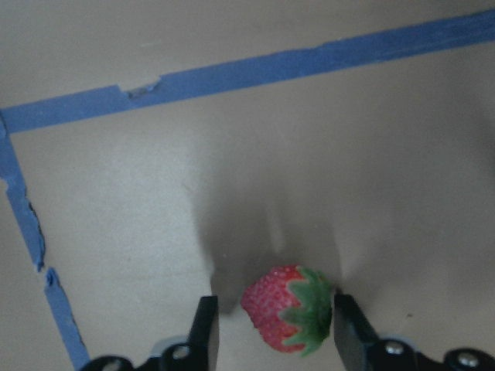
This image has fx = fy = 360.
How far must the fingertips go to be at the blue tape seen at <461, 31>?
13.2 cm

